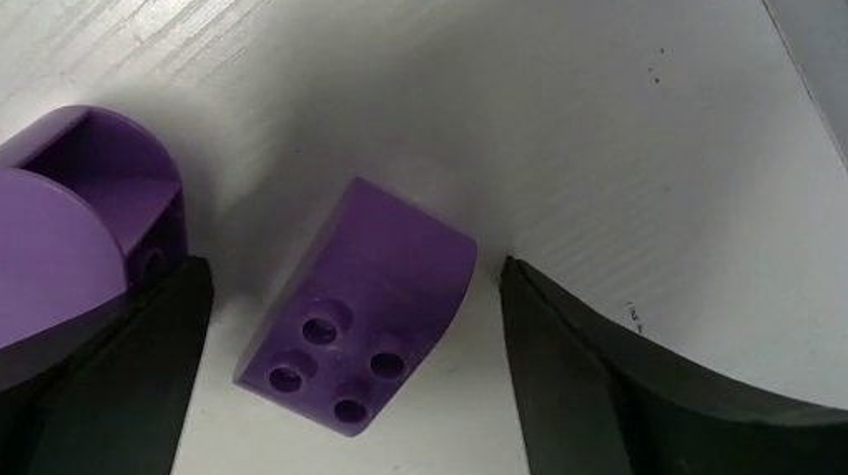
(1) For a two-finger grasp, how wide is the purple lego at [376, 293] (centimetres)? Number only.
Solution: 3.2
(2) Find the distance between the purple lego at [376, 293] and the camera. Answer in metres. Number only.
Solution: 0.134
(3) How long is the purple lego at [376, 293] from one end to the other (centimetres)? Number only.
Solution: 5.4
